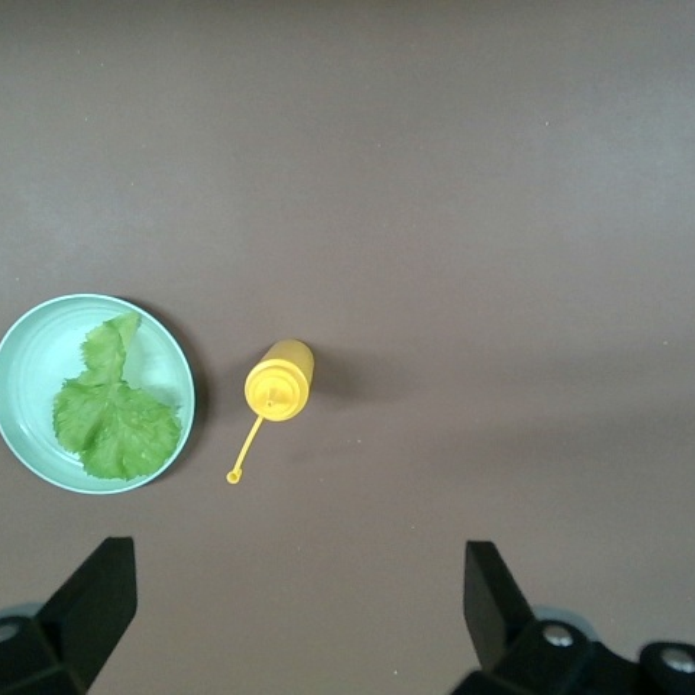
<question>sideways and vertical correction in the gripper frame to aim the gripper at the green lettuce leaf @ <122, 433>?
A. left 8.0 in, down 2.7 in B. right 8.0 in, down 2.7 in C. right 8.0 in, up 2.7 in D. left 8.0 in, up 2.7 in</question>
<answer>A.</answer>
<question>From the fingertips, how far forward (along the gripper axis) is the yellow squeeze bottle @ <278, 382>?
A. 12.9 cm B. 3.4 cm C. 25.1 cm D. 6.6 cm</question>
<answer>C.</answer>
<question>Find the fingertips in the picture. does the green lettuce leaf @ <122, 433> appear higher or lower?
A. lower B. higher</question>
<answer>B.</answer>
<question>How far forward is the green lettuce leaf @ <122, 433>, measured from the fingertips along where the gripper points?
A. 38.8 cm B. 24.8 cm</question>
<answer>A.</answer>
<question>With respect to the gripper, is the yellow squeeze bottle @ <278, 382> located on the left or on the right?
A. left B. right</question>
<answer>A.</answer>
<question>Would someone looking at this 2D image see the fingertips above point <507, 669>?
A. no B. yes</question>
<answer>B.</answer>
